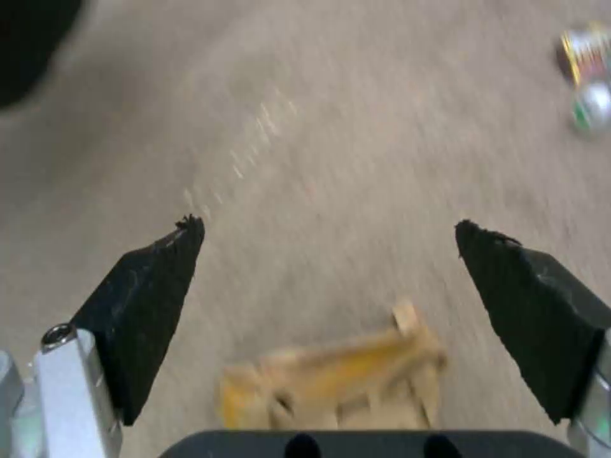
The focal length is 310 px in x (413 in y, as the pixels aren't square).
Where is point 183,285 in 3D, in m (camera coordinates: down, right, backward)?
(0.014, -0.042, -0.104)

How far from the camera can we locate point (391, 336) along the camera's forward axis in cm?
30.7

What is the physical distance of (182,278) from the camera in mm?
104

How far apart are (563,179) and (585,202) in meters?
0.031

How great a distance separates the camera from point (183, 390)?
291 mm

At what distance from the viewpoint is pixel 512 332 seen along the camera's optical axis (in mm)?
94

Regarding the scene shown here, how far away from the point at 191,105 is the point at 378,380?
0.383m

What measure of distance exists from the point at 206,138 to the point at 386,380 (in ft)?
1.099

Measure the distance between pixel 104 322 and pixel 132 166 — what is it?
0.414 m

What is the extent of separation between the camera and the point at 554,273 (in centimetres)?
8.5

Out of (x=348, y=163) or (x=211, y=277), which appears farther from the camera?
(x=348, y=163)

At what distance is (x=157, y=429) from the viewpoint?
10.92 inches

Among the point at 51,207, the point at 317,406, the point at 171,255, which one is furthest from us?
the point at 51,207

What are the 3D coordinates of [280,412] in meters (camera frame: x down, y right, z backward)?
(0.121, -0.023, -0.271)

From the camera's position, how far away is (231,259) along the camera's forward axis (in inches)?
13.96

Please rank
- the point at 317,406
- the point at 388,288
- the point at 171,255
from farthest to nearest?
the point at 388,288 > the point at 317,406 > the point at 171,255

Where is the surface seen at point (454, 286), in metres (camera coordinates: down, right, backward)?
(0.046, 0.156, -0.329)

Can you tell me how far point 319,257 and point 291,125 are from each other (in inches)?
6.67

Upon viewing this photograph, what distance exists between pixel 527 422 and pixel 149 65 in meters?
0.590

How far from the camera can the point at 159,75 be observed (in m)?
0.481

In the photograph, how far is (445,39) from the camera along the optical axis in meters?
0.517

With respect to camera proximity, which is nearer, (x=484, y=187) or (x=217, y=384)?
(x=217, y=384)

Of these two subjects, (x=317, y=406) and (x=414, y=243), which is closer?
(x=317, y=406)
